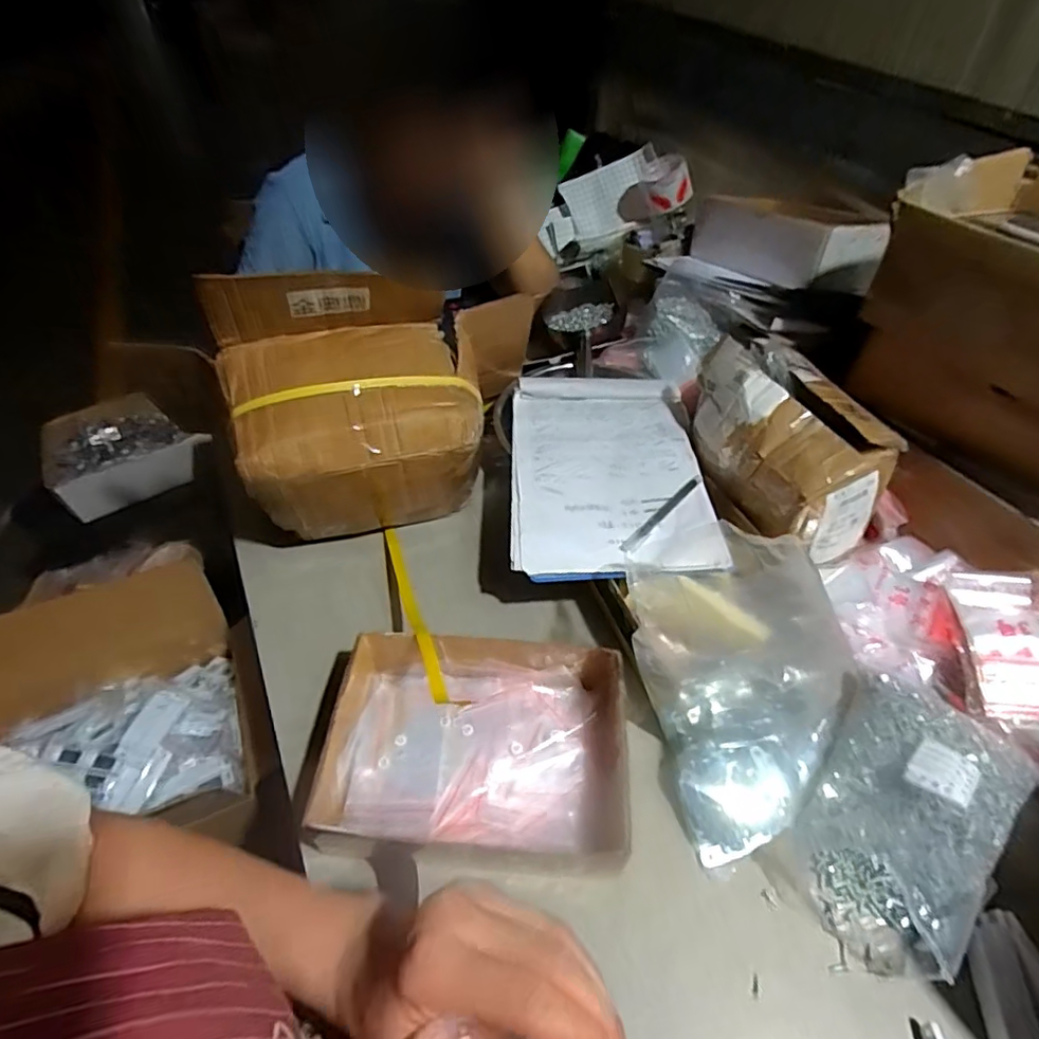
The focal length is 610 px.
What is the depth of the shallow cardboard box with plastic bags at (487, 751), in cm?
54.1
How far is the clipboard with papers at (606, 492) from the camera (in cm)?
70.2
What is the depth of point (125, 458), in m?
1.10
